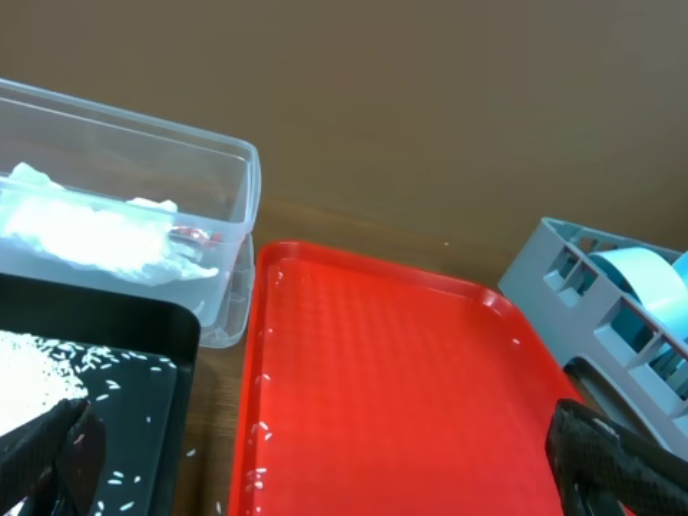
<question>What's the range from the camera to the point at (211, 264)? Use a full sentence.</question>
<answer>The distance between the lens and the point at (211, 264) is 0.32 meters.</answer>
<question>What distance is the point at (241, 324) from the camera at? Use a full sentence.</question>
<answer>The point at (241, 324) appears at a camera distance of 0.36 meters.</answer>
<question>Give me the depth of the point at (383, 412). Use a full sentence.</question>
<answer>The depth at the point at (383, 412) is 0.35 meters.</answer>
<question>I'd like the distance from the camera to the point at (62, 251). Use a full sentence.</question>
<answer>The z-distance from the camera to the point at (62, 251) is 0.30 meters.</answer>
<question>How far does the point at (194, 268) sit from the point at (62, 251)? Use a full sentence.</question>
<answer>The distance from the point at (62, 251) to the point at (194, 268) is 0.09 meters.</answer>
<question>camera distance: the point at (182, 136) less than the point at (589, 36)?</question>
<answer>yes</answer>
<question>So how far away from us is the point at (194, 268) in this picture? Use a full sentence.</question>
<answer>The camera is separated from the point at (194, 268) by 0.32 meters.</answer>
